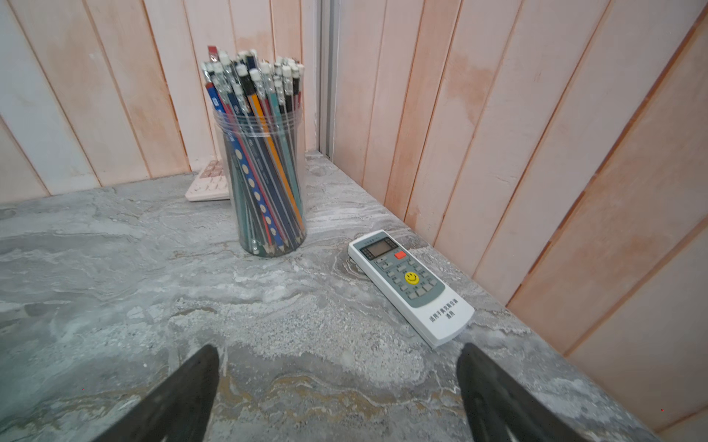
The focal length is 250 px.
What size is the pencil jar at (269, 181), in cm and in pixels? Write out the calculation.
Real size ≈ 15.6 cm
Edges: (255, 101), (282, 254)
Apparent size = √((282 − 255)² + (254 − 101)²) = 155 px
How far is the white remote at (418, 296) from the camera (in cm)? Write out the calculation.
Real size ≈ 13.5 cm
Edges: (356, 239), (459, 333)
Apparent size = √((459 − 356)² + (333 − 239)²) = 139 px
Depth = focal length × real size / apparent size = 250 × 13.5 / 139 = 24.3 cm
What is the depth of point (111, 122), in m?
0.395
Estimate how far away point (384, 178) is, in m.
0.458
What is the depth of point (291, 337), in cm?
21.6
